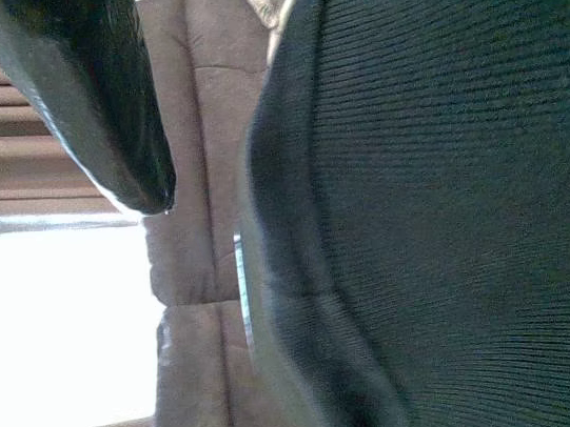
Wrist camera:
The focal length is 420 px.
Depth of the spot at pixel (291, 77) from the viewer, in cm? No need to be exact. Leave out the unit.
9
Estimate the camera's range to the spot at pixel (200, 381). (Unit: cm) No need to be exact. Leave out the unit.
92
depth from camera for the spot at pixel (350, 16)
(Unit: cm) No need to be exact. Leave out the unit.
8
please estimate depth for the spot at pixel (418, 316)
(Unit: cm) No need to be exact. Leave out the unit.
9
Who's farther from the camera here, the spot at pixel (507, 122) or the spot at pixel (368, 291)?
spot at pixel (368, 291)
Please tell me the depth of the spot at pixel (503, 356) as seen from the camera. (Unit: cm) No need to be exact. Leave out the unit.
8
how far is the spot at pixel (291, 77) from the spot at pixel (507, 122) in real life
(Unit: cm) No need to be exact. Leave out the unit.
4
